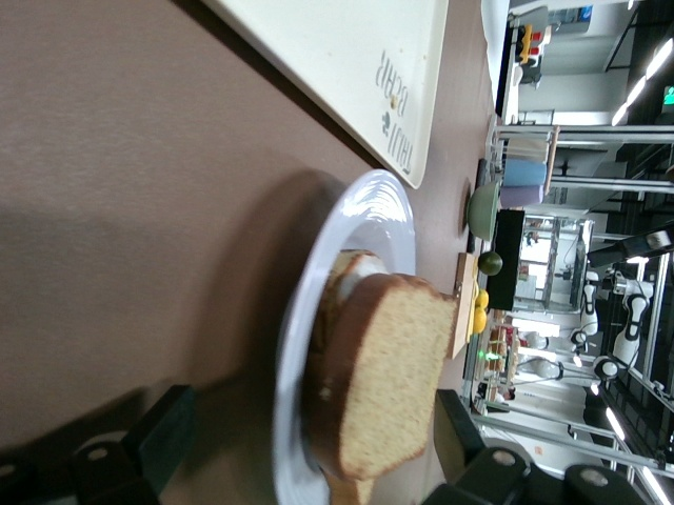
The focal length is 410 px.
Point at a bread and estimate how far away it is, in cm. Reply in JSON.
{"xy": [375, 370], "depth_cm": 20.1}
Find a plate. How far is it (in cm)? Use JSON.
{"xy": [371, 218], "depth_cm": 25.3}
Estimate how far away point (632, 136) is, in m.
1.155
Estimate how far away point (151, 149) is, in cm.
13.1
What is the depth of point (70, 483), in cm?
9.7
